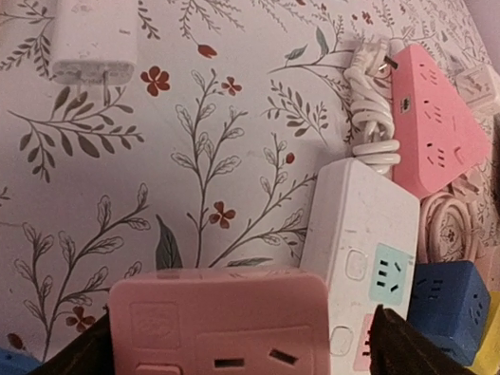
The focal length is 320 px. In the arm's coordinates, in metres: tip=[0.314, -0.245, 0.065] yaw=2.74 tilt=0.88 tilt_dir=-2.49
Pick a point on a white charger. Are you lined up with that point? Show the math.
White charger: pixel (94, 44)
Where the gripper would land if lowered vertically: (251, 329)
Offset right in the image: about -0.060 m
Offset up in the image: about 0.109 m
Image right, in the arm's axes = (cos(yaw), sin(yaw)) = (cos(2.74), sin(2.74)) = (-0.920, 0.391)
Image up, in the arm's axes = (-sin(yaw), cos(yaw)) = (-0.391, -0.920)
Move = offset right * image right + offset up * image up = -0.060 * (-0.920, 0.391) + 0.109 * (-0.391, -0.920) = (0.013, -0.124) m
Target = tip + move = (0.314, -0.245) + (0.013, -0.124) = (0.327, -0.369) m
Length of the move = sqrt(0.013^2 + (-0.124)^2) = 0.125 m
Lined up (within 0.02 m)? 0.125 >= 0.02, so no
